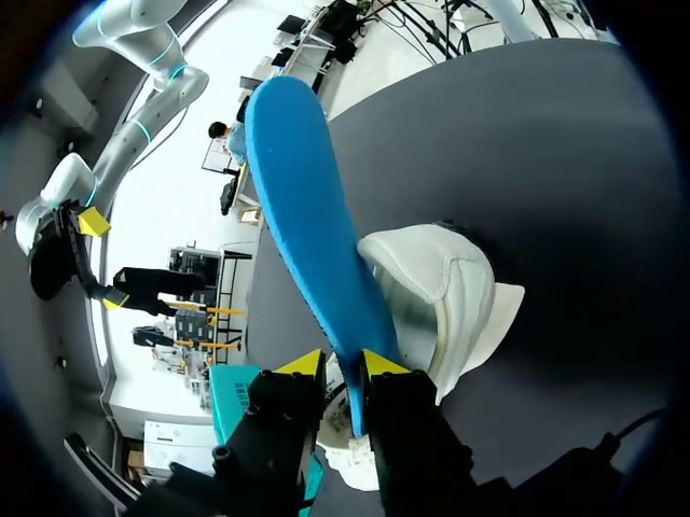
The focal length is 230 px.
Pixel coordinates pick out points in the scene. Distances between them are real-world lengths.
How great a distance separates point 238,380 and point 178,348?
3024mm

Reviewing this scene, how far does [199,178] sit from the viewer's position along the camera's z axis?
2.350m

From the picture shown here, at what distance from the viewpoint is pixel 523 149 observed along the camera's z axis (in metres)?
0.134

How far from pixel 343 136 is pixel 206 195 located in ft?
9.080

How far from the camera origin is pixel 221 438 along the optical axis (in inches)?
19.29

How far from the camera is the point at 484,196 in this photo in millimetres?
169

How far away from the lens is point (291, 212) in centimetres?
8.2

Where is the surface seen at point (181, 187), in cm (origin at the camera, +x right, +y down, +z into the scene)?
(-204.1, -96.6, 223.6)

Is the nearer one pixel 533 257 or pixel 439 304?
pixel 439 304

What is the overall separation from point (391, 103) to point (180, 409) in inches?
150.70

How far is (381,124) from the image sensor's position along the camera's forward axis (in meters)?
0.305

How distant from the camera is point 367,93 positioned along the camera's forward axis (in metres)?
1.791

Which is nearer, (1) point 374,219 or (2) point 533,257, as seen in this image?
(2) point 533,257

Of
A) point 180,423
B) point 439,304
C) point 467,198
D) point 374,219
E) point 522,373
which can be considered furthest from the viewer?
point 180,423

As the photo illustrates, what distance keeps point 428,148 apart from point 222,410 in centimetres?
59.5

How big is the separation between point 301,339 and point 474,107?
0.450 meters

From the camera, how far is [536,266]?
0.126 m

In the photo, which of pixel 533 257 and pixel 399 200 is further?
pixel 399 200

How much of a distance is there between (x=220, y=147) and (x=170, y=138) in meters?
0.768

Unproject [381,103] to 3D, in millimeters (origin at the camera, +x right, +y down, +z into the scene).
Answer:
(64, -271, 312)

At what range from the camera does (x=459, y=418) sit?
0.149m

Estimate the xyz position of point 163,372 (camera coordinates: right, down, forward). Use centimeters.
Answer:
(-272.2, 163.9, 235.1)

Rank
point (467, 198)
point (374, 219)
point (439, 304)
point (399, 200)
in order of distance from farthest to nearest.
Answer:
1. point (374, 219)
2. point (399, 200)
3. point (467, 198)
4. point (439, 304)
